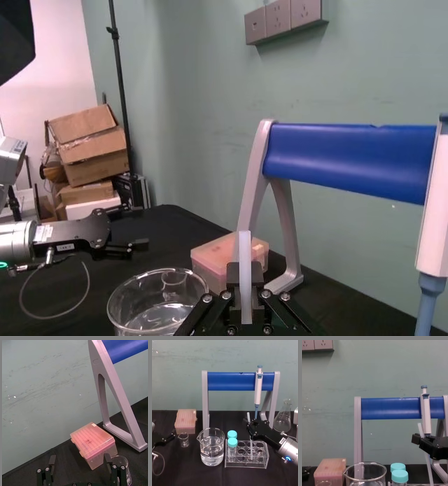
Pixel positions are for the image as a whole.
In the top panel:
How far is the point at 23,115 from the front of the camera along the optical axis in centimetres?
213.0

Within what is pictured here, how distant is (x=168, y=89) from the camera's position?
4.415ft

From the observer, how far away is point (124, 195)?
176.7 cm

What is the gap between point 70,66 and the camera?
2.25 metres

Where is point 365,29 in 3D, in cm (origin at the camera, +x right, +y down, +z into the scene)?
(30.6, -31.4, 60.1)

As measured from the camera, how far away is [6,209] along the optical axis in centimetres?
106.4

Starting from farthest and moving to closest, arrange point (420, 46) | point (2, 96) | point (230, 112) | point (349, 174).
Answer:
point (2, 96) → point (230, 112) → point (420, 46) → point (349, 174)

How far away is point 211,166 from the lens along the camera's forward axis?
117.8 cm

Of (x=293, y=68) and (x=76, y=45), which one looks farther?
(x=76, y=45)

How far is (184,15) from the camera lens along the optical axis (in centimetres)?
112.9

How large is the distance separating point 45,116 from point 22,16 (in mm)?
1370

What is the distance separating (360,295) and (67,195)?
1664mm

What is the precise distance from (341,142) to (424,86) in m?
0.39

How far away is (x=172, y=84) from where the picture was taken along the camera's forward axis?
4.324 feet

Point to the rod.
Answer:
(244,259)

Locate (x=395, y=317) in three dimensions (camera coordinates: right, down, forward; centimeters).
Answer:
(23.2, 20.0, 37.6)

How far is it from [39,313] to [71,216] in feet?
4.32

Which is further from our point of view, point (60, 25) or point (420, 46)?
point (60, 25)
